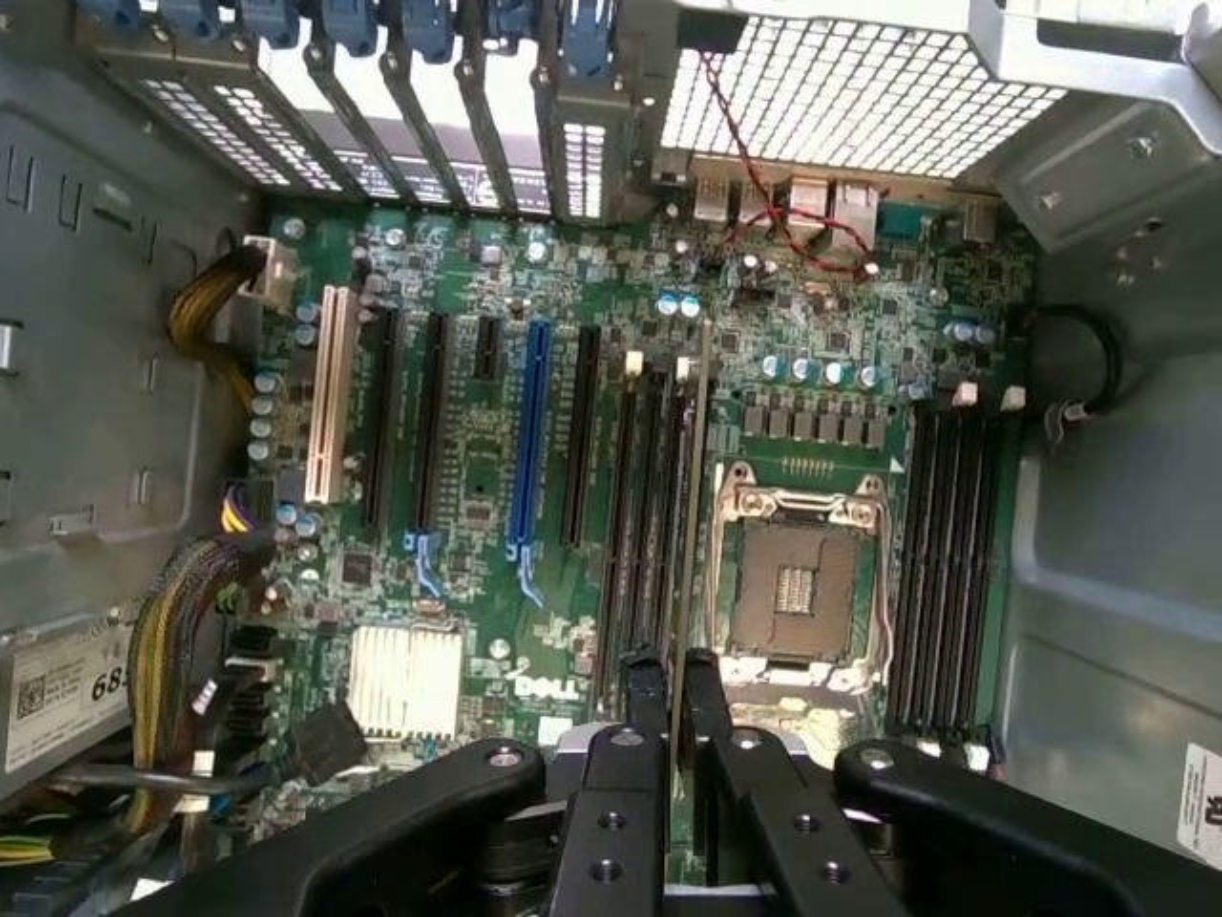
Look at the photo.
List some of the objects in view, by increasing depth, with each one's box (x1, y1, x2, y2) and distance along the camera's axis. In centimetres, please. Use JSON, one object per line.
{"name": "black yellow cable bundle", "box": [122, 539, 239, 835], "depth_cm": 22.6}
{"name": "black yellow cable bundle", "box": [168, 245, 265, 407], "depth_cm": 23.9}
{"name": "black cable connector", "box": [281, 701, 367, 787], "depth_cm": 26.0}
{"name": "red wire", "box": [701, 53, 873, 273], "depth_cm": 29.6}
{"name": "black memory slot", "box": [363, 309, 405, 531], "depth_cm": 30.3}
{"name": "blue expansion slot", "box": [506, 321, 552, 608], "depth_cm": 30.3}
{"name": "black memory slot", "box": [474, 315, 504, 380], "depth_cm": 30.5}
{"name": "black memory slot", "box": [411, 313, 451, 533], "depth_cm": 30.6}
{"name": "black memory slot", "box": [561, 325, 601, 546], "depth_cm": 30.9}
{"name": "black memory slot", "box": [647, 392, 693, 657], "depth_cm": 31.2}
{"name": "black memory slot", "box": [592, 380, 638, 705], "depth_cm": 31.2}
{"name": "black memory slot", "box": [619, 371, 668, 651], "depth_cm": 31.2}
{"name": "green computer motherboard", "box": [241, 201, 1033, 837], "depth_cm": 31.3}
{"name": "black memory slot", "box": [916, 416, 962, 730], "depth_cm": 31.5}
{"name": "black memory slot", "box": [959, 418, 1008, 730], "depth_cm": 31.5}
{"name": "black memory slot", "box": [888, 409, 936, 726], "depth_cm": 31.6}
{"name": "black memory slot", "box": [934, 415, 983, 730], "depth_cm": 31.7}

